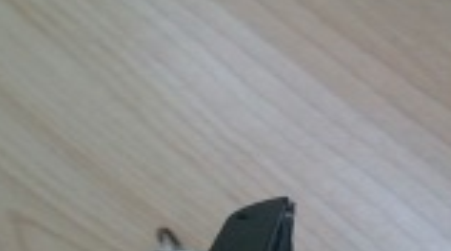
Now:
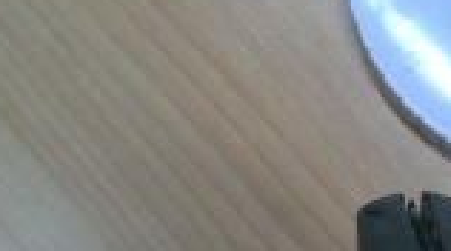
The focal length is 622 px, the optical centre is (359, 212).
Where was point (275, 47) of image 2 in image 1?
out of view
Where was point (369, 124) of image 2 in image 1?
out of view
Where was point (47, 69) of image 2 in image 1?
out of view
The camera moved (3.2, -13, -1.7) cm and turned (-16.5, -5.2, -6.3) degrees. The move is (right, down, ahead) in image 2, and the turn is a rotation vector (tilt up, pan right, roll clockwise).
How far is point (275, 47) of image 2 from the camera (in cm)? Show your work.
Match in image 1: out of view, so can't triangulate
Estimated depth ≈ 23.0 cm
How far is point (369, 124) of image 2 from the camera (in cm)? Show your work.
Match in image 1: out of view, so can't triangulate
Estimated depth ≈ 22.6 cm
